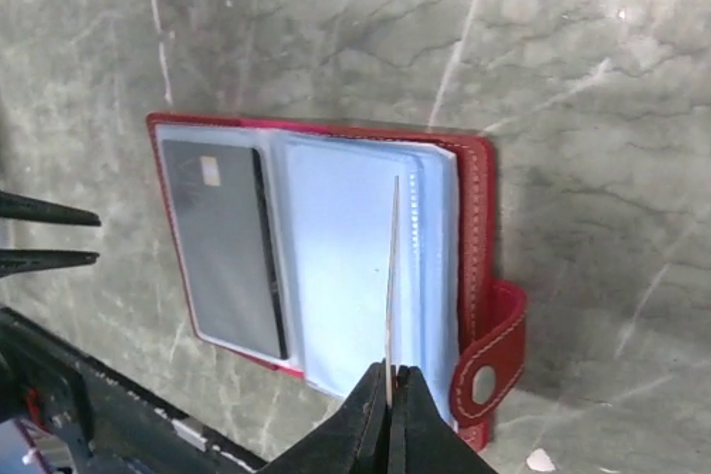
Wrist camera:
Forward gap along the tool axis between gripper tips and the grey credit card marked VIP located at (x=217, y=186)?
9.9 centimetres
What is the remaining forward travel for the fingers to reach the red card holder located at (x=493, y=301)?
3.6 centimetres
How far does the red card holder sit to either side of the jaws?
right 2.8 centimetres
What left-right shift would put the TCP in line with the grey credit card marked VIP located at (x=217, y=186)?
left 7.0 centimetres
